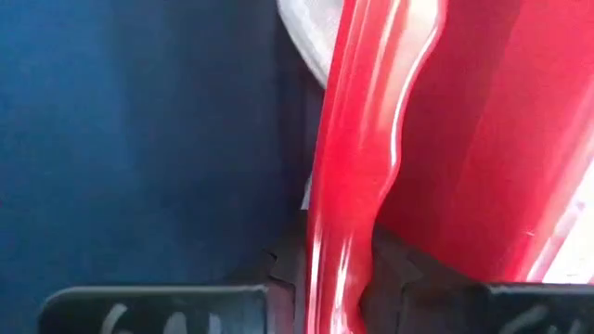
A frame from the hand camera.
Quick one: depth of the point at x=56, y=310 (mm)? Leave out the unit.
35
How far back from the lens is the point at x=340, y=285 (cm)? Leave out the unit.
7.6
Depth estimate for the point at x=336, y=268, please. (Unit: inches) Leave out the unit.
3.0
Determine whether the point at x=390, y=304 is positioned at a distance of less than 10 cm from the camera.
yep
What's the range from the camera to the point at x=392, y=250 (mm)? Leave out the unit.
72
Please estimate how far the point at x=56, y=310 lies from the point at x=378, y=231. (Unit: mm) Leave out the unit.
69
